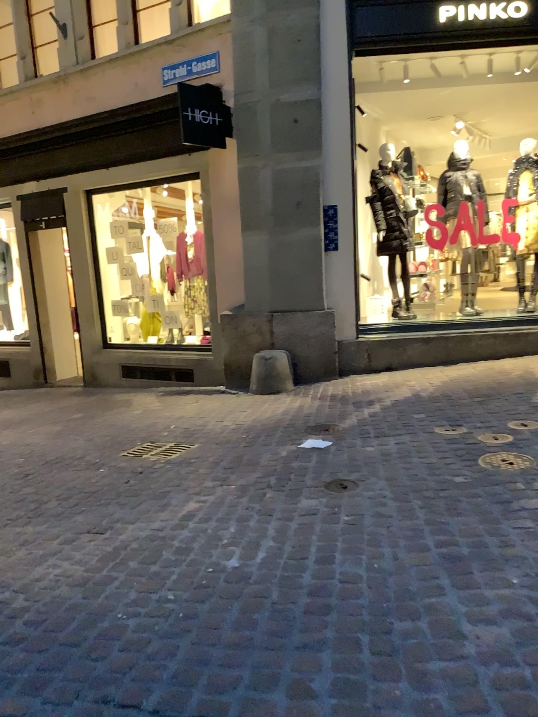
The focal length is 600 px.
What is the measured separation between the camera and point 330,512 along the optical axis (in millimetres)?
2846

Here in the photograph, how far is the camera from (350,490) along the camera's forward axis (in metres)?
3.11

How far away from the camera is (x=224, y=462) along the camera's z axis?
150 inches

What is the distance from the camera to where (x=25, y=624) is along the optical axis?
209 cm

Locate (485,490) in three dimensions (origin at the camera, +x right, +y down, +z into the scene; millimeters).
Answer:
(1055, 679, 2893)

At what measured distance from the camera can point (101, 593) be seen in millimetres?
2256

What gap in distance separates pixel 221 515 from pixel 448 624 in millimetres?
1347

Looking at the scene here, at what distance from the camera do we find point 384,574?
2209 mm

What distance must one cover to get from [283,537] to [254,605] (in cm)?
55

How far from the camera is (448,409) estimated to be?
14.5 feet

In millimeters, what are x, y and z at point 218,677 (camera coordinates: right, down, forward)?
(-142, 944, 1715)

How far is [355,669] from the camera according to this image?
66.9 inches

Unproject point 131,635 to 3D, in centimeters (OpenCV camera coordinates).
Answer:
(-45, 94, 196)

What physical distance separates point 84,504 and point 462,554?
2.03m

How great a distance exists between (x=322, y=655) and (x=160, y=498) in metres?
1.68

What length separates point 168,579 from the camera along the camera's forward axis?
2320 mm
